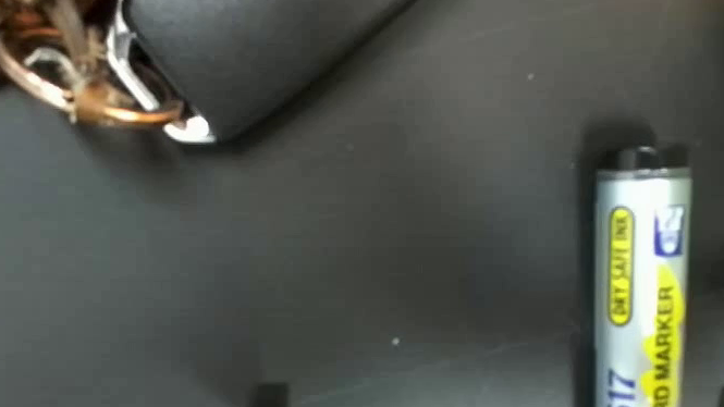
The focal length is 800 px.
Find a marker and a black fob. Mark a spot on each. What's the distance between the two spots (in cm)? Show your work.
Marker: at (642, 361), depth ≈ 16.6 cm
Black fob: at (294, 19), depth ≈ 15.1 cm
Offset in the image plane ≈ 9.7 cm
Depth offset = 16.6 − 15.1 = 1.5 cm
Distance = √(offset in the image plane² + depth offset²) = √(9.7² + 1.5²) = 9.8 cm
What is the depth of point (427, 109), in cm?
16.9
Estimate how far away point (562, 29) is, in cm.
16.9
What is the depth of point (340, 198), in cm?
17.1
